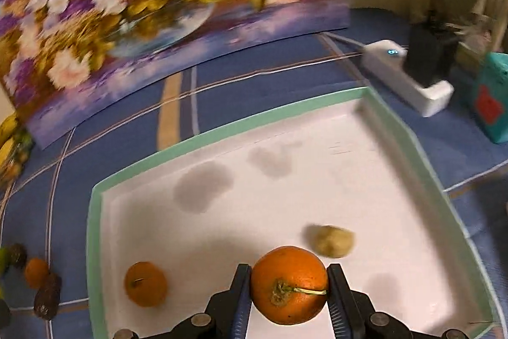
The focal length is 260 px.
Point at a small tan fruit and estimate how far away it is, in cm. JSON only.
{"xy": [332, 241], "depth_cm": 17.0}
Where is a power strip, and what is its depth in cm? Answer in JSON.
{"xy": [406, 80], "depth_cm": 23.8}
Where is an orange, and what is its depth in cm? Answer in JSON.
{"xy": [290, 285], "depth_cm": 9.7}
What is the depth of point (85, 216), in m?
0.231
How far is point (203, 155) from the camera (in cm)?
23.4
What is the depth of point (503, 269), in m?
0.165
